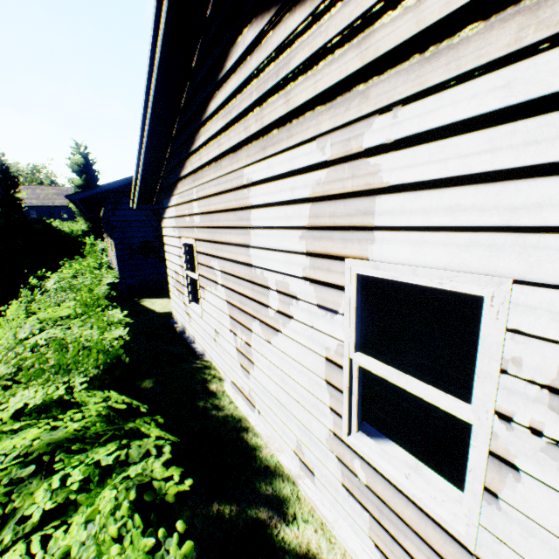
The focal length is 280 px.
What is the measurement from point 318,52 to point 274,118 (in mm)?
692

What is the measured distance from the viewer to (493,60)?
1.24 m

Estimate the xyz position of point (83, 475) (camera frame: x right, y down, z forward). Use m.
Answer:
(-1.00, 1.00, 1.42)

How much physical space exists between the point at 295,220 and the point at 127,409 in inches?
116

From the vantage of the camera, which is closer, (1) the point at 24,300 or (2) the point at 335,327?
(2) the point at 335,327

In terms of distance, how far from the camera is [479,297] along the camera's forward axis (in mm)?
9828

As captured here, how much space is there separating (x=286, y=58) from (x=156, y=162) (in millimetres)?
5114

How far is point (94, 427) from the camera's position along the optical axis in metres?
2.18

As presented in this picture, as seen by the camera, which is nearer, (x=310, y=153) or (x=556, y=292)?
(x=556, y=292)

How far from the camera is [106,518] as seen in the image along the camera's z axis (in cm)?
137

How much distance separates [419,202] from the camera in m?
1.60

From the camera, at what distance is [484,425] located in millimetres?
1461

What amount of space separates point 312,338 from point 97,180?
1585 inches

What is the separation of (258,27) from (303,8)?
0.73 m

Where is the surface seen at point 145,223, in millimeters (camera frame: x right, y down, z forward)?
(-5782, -2430, 12055)

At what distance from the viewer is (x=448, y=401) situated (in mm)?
1611

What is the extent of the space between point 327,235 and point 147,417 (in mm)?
2132

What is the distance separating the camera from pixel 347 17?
184 cm

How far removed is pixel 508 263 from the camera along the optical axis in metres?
1.29

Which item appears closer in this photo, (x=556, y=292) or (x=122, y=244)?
(x=556, y=292)

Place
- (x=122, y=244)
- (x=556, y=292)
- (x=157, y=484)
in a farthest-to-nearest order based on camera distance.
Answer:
(x=122, y=244)
(x=157, y=484)
(x=556, y=292)

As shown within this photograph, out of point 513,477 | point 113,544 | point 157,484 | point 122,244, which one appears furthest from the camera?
point 122,244

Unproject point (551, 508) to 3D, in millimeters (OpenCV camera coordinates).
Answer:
(1246, 1050, 1280)
